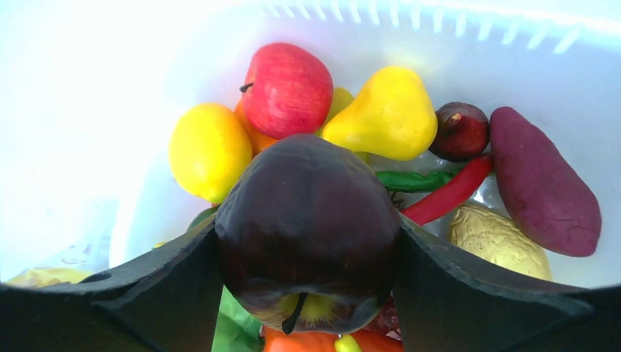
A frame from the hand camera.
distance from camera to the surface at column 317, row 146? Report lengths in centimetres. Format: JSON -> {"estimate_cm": 11.8}
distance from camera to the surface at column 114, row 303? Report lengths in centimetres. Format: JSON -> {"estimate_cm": 5.8}
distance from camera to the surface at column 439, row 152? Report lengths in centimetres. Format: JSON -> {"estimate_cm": 26.7}
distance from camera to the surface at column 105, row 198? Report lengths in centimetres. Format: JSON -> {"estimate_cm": 49.5}
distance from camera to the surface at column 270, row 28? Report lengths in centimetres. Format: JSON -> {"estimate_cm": 24.6}
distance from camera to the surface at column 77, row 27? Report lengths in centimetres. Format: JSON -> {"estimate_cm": 52.0}
